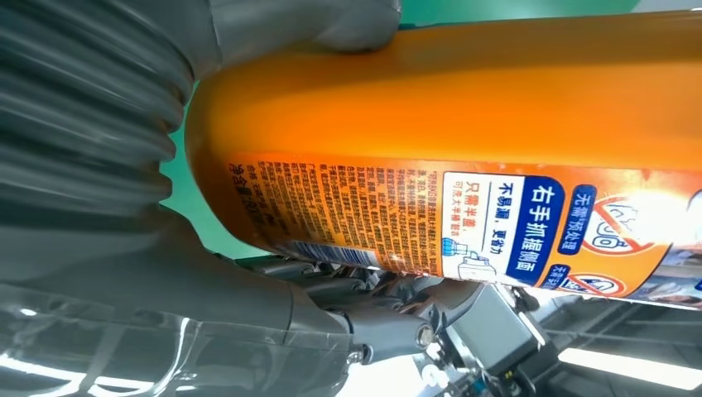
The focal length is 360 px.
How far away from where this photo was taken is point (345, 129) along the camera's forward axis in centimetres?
8.1

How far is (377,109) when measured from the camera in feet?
0.258

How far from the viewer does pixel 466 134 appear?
0.072 m

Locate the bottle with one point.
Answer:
(463, 92)

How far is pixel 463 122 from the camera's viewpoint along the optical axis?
0.238 feet

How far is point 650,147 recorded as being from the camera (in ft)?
0.206

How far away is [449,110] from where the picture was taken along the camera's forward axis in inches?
2.90

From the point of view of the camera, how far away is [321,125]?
83 millimetres

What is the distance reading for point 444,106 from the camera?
7.4cm
